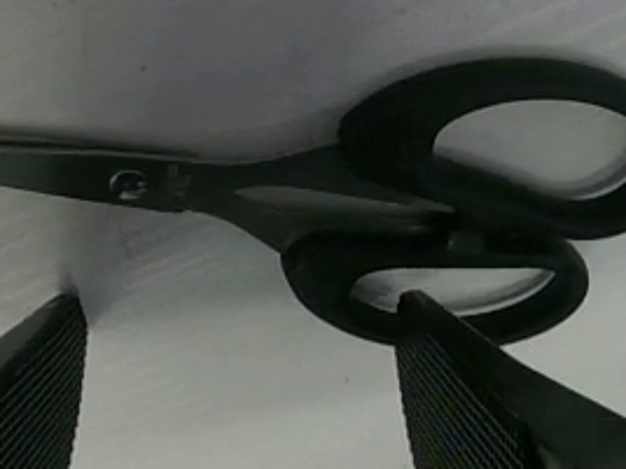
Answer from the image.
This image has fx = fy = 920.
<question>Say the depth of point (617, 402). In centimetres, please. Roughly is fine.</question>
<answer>About 20 centimetres.</answer>
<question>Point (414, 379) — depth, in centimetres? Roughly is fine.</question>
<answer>About 13 centimetres.</answer>
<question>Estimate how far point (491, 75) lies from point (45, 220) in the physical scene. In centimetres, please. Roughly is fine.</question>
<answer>About 7 centimetres.</answer>
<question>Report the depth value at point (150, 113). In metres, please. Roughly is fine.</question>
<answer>About 0.12 metres.</answer>
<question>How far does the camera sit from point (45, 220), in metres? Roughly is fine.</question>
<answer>About 0.13 metres.</answer>
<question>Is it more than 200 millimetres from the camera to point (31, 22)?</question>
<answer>No.</answer>
